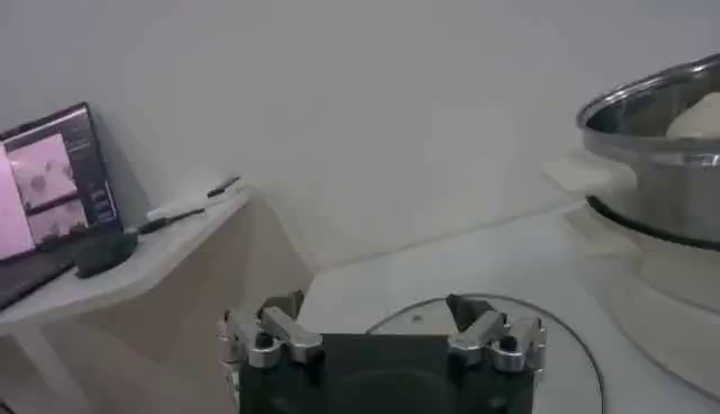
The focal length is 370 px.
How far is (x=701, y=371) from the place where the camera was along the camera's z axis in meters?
0.285

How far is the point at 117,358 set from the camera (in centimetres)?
91.2

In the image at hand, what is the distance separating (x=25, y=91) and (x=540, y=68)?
3.067ft

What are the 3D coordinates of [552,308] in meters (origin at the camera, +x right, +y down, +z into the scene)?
(0.233, 0.121, 0.440)

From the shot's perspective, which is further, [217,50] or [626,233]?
[217,50]

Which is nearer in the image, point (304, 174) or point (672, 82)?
point (672, 82)

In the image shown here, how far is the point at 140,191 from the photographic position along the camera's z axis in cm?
74.9

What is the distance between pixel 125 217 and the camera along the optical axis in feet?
2.532

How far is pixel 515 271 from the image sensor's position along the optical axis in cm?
53.1

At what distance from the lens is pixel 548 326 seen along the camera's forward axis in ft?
1.368

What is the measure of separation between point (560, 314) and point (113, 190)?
760 mm

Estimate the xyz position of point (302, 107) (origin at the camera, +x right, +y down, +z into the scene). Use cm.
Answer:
(-9.8, -17.6, 65.2)

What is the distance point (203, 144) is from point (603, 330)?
0.680m

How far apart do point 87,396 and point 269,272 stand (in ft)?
2.200

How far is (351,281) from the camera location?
2.218ft

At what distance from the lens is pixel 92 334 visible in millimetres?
893

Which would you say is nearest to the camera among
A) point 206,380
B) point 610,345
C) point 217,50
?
point 610,345

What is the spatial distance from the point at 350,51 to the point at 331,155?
18.0 centimetres

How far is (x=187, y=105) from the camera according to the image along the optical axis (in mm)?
677

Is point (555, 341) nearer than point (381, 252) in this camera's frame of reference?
Yes

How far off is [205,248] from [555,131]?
2.291ft

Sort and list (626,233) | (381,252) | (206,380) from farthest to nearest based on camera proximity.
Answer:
(206,380)
(381,252)
(626,233)

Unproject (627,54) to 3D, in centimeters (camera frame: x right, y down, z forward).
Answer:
(41.2, -23.3, 56.2)
